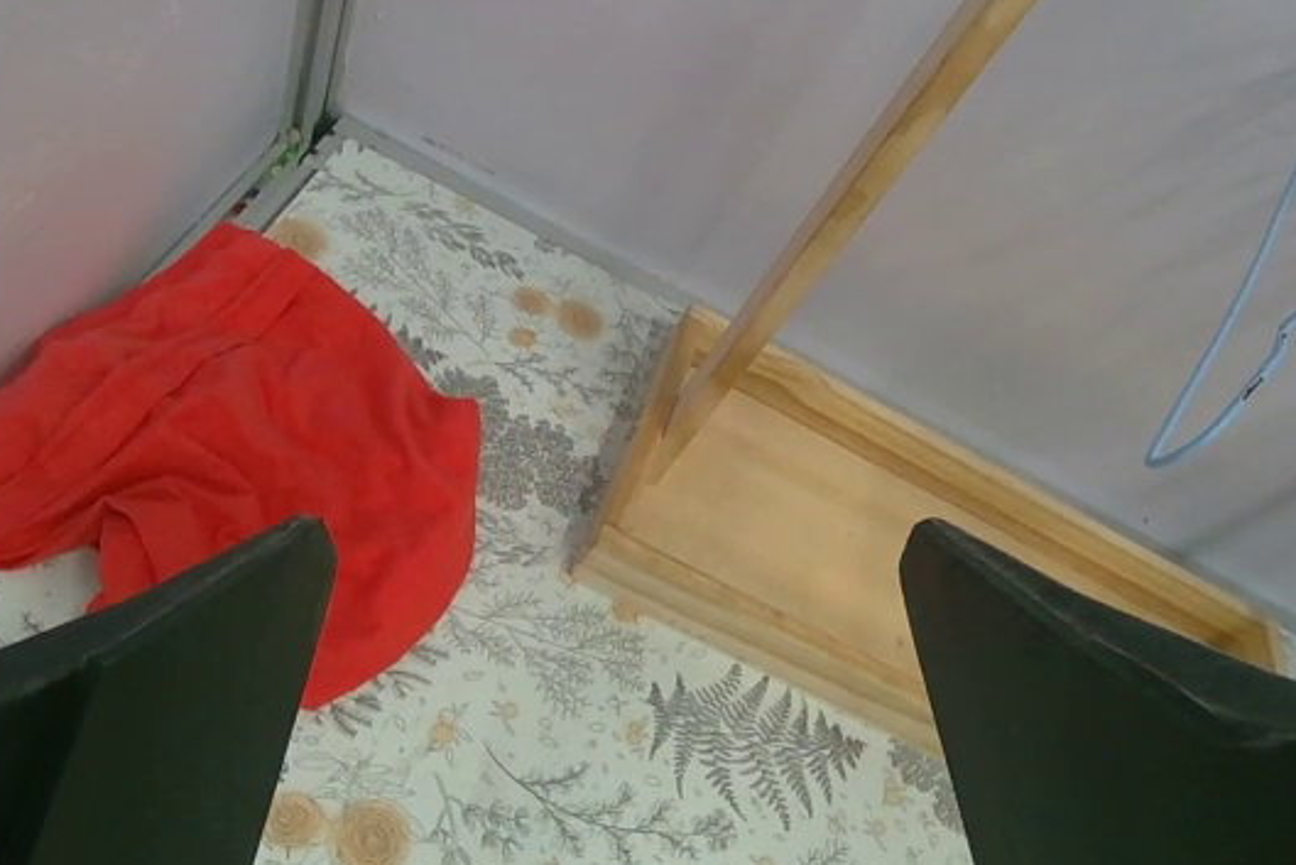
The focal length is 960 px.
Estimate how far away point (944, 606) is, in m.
0.132
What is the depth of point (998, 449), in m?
0.865
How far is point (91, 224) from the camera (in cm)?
55.3
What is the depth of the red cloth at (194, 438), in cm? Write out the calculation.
True size ≈ 26.2 cm
Endpoints: (20, 375), (471, 538)
Size in the image = √((471 - 20)² + (538 - 375)²) = 480 px
Distance = focal length · true size / size in the image = 960 · 26.2 / 480 = 52.4 cm
